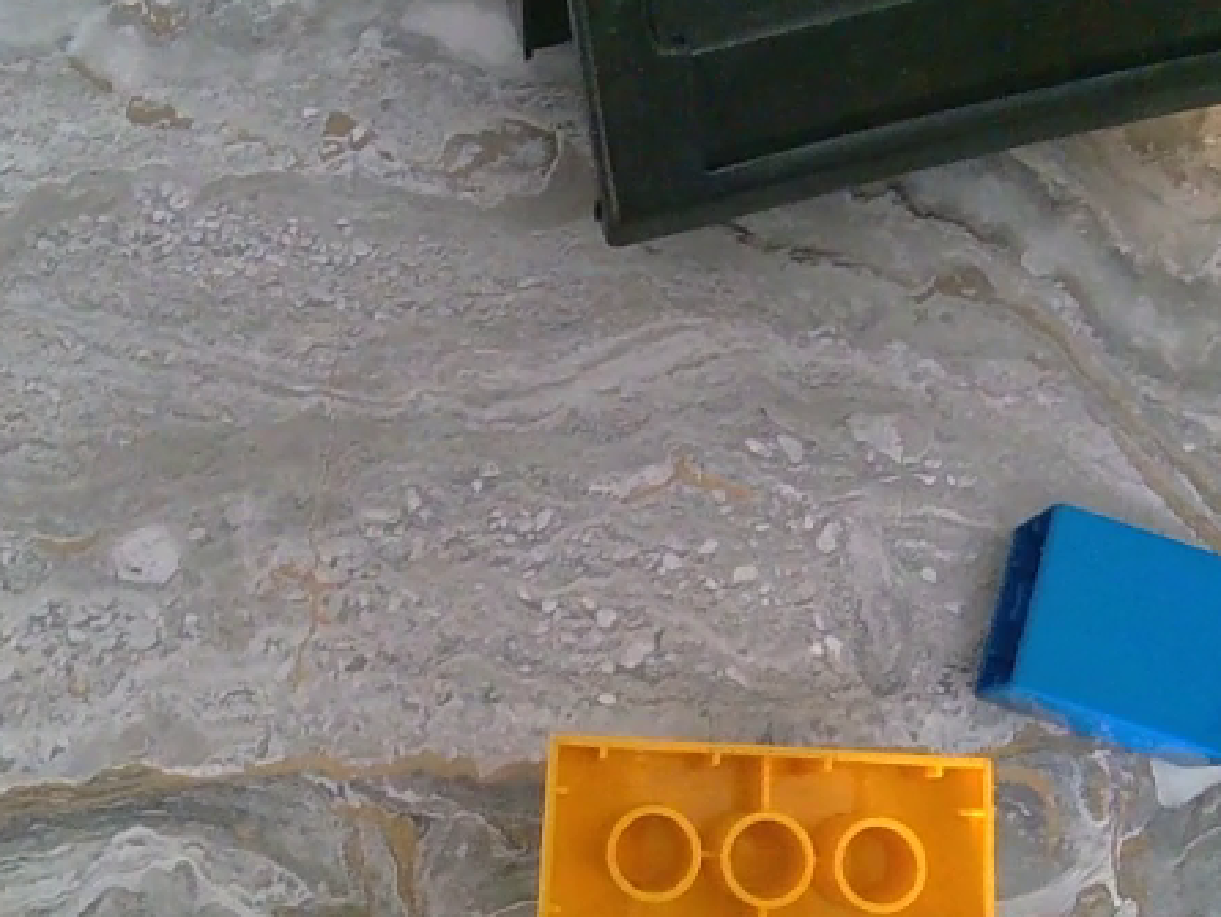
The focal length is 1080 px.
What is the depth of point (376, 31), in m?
0.200
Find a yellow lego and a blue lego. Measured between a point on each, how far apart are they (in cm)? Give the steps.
Yellow lego: pixel (696, 858), depth ≈ 15.0 cm
Blue lego: pixel (1134, 636), depth ≈ 16.7 cm
Offset across the image ≈ 7.6 cm
Depth offset = 16.7 - 15.0 = 1.7 cm
Total distance = √(offset across the image² + depth offset²) = √(7.6² + 1.7²) = 7.8 cm
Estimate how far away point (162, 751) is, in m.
0.172
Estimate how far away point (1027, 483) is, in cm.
18.8
